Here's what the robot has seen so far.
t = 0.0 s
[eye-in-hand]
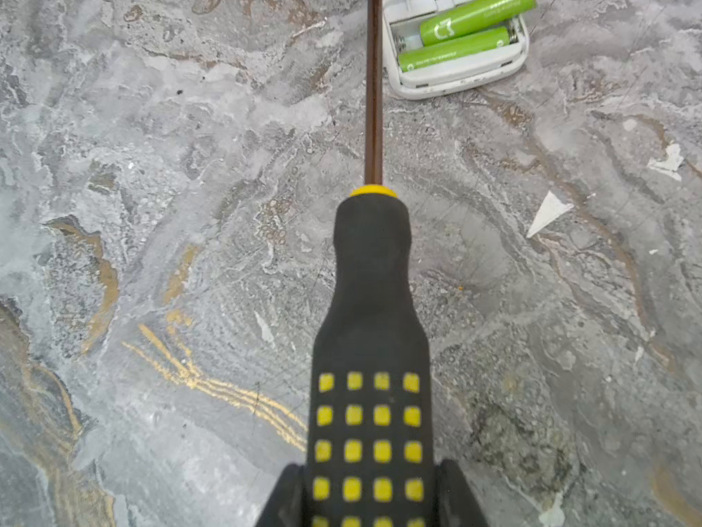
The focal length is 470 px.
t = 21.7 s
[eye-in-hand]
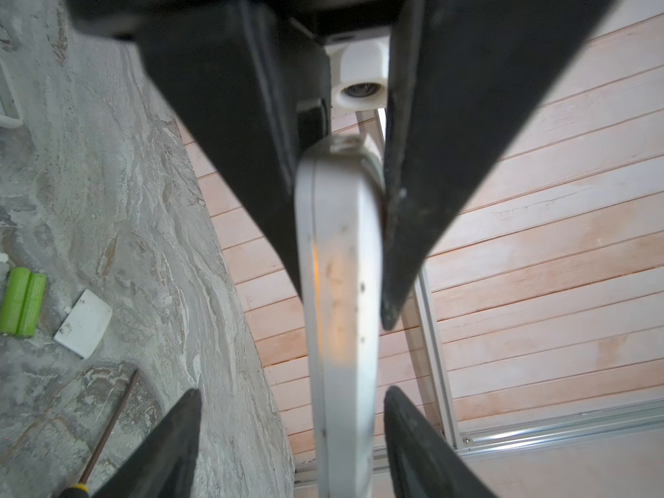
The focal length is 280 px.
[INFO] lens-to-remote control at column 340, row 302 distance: 6.0 cm
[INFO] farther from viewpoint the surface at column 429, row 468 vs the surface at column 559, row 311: the surface at column 559, row 311
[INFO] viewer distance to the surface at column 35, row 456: 15.9 cm
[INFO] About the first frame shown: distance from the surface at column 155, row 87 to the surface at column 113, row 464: 13.8 cm
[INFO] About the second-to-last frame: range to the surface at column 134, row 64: 19.9 cm
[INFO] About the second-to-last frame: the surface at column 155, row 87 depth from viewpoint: 19.6 cm
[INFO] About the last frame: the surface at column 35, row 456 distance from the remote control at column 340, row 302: 24.9 cm
